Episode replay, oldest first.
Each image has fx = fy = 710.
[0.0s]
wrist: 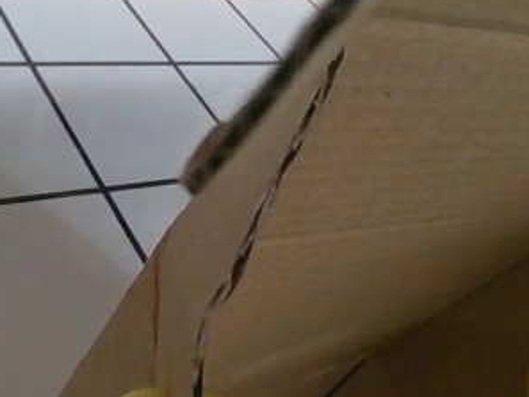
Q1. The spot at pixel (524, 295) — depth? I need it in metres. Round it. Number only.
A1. 0.21

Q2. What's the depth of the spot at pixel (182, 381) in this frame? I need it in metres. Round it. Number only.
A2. 0.08

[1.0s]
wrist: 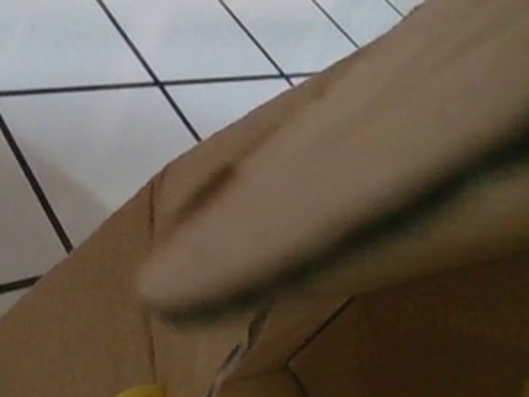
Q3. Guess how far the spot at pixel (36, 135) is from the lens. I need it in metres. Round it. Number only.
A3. 0.30

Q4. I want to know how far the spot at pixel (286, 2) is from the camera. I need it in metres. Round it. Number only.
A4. 0.52

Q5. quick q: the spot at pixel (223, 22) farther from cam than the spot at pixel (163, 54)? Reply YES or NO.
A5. YES

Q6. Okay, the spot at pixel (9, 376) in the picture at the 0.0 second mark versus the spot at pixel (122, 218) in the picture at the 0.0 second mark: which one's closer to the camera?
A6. spot at pixel (9, 376) in the picture at the 0.0 second mark

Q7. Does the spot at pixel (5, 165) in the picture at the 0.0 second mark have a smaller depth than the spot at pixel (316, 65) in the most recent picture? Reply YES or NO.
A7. YES

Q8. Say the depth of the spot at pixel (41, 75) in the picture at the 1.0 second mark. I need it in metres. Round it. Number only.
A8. 0.33

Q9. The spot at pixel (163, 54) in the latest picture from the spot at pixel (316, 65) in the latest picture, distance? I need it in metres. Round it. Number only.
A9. 0.12

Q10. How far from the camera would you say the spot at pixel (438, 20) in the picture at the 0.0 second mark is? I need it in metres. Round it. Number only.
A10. 0.08

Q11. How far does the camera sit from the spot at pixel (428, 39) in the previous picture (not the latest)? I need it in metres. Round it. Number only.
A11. 0.08

